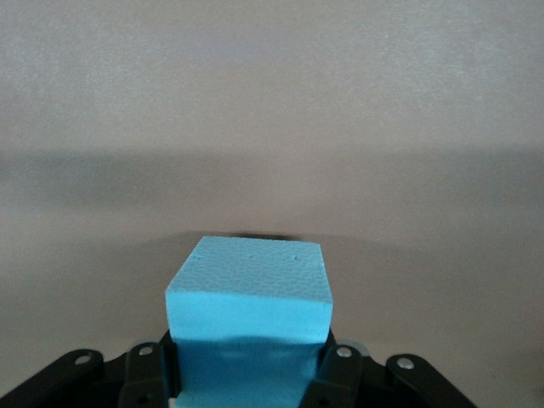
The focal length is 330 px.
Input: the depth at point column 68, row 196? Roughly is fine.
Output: Its depth is about 18 cm.
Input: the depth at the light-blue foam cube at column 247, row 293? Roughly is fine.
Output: Its depth is about 12 cm.
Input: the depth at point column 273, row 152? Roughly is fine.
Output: Its depth is about 17 cm.
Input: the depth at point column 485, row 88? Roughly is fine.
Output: Its depth is about 16 cm.
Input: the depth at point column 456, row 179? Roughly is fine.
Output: Its depth is about 18 cm.
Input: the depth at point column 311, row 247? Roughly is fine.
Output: Its depth is about 16 cm.
